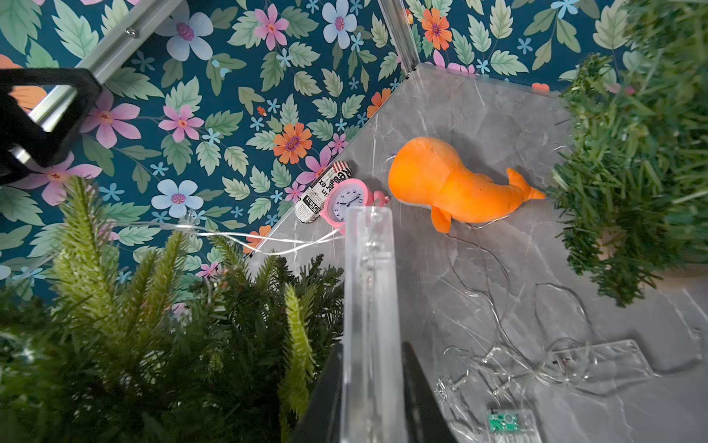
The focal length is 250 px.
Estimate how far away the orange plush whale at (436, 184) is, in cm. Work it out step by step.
Physical span ≈ 18.7 cm
Edges: (391, 166), (508, 214)
Span in pixels = √((508 - 391)² + (214 - 166)²) = 126 px
Depth = focal length × physical span / span in pixels = 250 × 18.7 / 126 = 37.1 cm
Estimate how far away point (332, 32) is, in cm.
55.0
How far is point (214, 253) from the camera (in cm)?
65.2
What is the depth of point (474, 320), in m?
0.342
